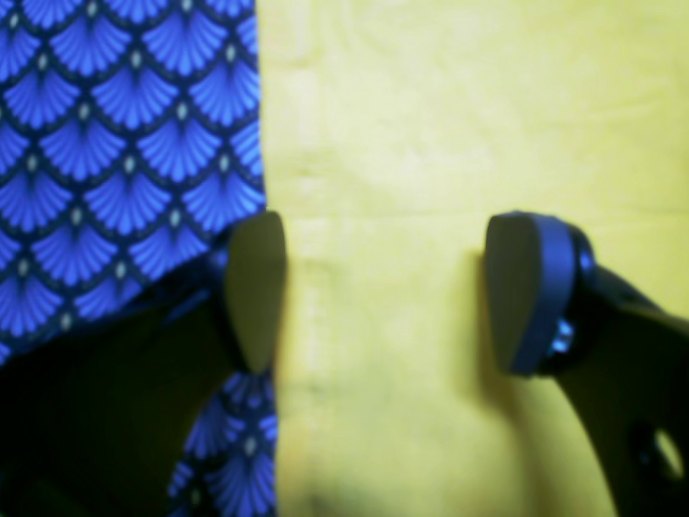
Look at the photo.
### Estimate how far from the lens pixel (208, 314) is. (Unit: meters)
Pixel (208, 314) sits about 0.081 m away.

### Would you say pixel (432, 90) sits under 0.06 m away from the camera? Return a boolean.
false

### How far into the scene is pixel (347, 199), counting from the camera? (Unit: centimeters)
It's 14.0 cm away.

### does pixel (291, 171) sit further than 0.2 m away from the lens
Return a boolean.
false

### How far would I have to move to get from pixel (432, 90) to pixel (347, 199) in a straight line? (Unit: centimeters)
Approximately 4.9 cm.

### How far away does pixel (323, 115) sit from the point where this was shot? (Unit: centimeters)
Maybe 14.2 cm.

